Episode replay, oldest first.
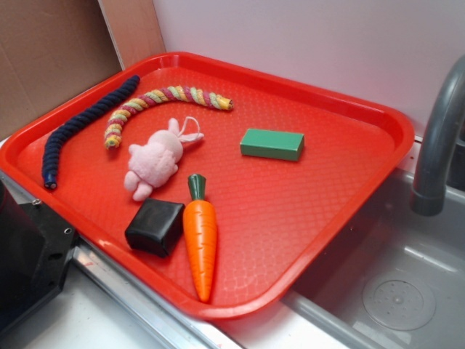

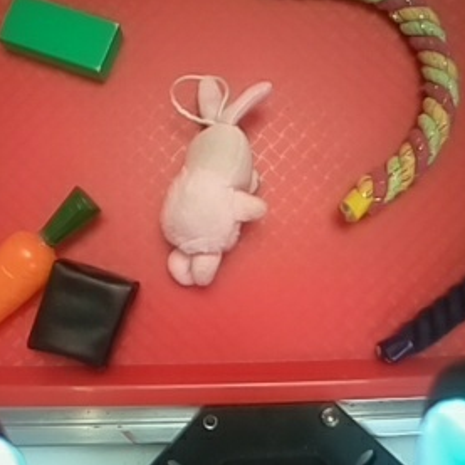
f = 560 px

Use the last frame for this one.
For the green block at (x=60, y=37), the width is 31 millimetres.
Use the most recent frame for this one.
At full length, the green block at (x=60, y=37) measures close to 63 millimetres.
